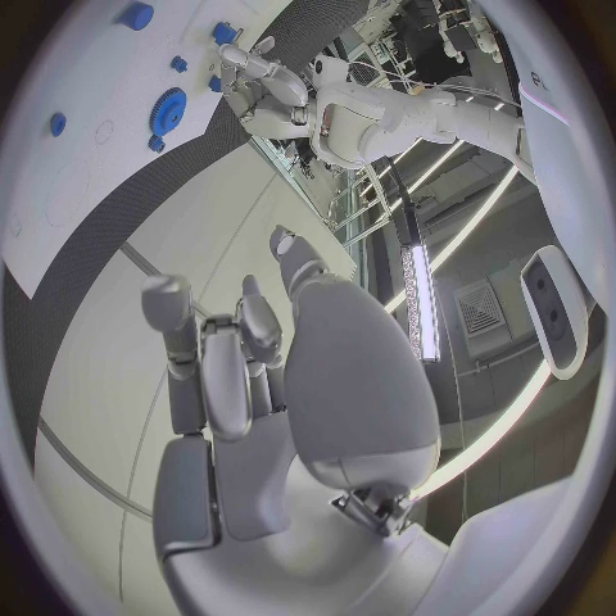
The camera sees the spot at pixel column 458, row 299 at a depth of 175.1cm.
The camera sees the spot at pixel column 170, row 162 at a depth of 22.9cm.
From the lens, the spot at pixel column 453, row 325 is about 174.8cm away.
